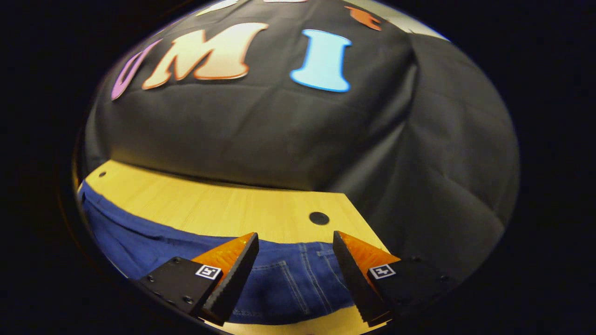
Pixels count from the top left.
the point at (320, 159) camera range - 16.8 inches
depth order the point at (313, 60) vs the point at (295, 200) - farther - the point at (295, 200)
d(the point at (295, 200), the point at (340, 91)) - 14.4 inches
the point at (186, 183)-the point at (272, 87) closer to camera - the point at (272, 87)
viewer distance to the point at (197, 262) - 2.6 inches
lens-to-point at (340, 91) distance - 11.8 inches
